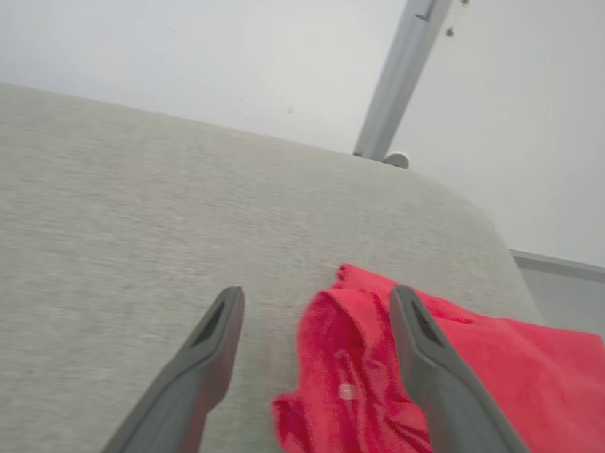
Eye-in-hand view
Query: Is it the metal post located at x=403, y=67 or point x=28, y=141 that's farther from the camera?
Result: The metal post located at x=403, y=67 lies farther out.
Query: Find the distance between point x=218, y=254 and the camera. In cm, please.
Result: Maybe 23.5cm.
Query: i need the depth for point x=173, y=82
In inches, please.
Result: 17.9in.
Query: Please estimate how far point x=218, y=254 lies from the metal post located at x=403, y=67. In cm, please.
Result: Estimated: 36.6cm.
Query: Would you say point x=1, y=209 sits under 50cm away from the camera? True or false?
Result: True.
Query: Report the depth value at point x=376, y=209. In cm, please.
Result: Close to 32.1cm.
